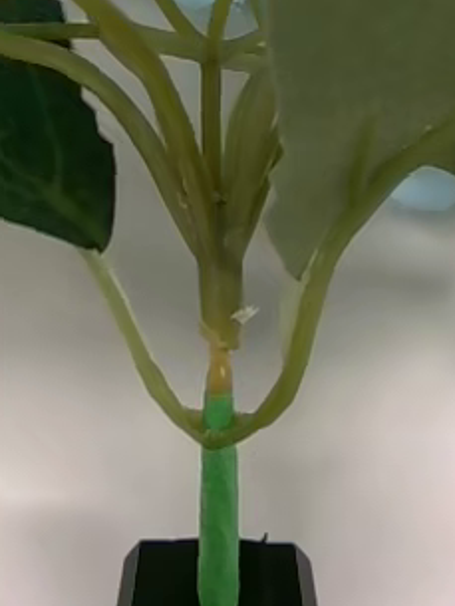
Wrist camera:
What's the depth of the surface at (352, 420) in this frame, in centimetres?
Roughly 13.2cm
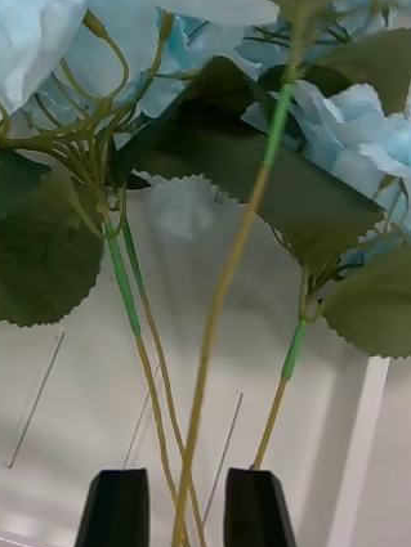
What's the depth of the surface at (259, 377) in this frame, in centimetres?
Roughly 30.3cm
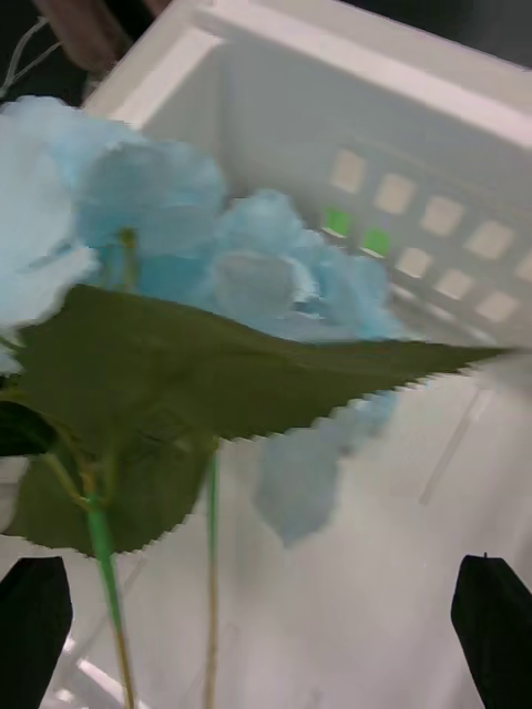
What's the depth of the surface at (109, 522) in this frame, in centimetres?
Roughly 21.2cm
